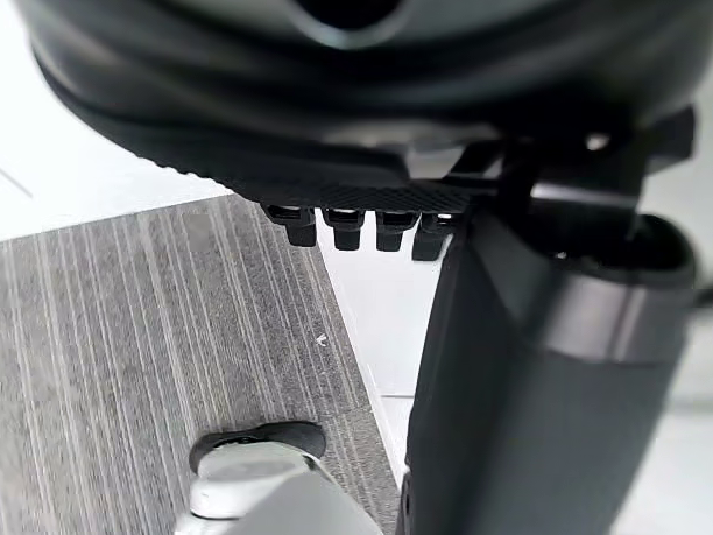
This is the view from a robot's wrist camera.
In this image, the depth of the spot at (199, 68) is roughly 0.05 m.
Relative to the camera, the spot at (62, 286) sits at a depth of 0.59 m.
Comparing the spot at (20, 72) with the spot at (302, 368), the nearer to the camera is the spot at (20, 72).
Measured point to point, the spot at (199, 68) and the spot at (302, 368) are 0.59 m apart.
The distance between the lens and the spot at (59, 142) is 0.45 m.
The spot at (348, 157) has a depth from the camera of 0.06 m.
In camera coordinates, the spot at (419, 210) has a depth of 0.07 m.
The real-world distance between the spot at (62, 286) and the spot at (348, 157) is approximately 0.72 m.
